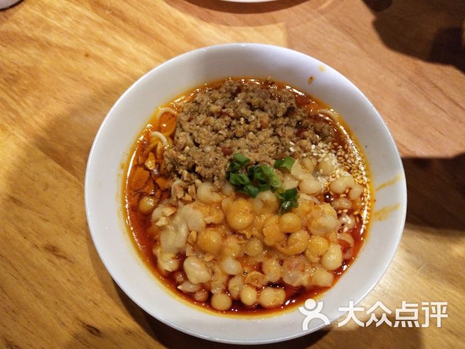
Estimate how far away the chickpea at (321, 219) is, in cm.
22.6
